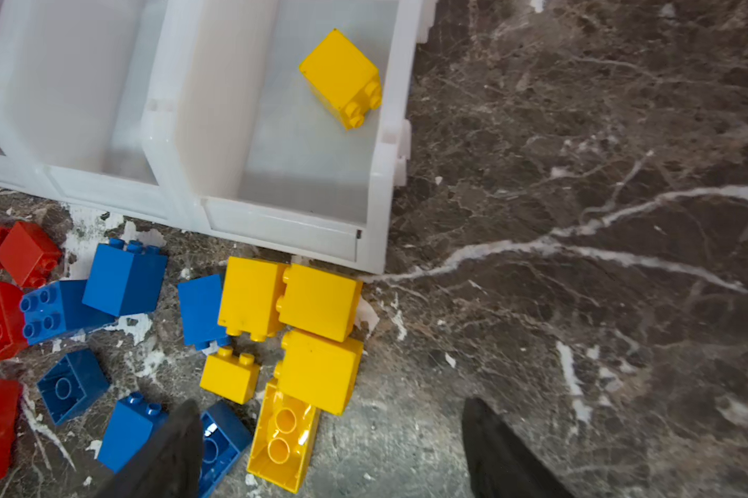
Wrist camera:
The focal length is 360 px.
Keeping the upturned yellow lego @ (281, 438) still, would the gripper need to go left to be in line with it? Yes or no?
yes

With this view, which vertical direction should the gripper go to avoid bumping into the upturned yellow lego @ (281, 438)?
up

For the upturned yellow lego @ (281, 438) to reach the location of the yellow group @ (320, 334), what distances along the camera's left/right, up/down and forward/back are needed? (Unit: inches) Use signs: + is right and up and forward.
(+0.9, +2.3, -0.3)

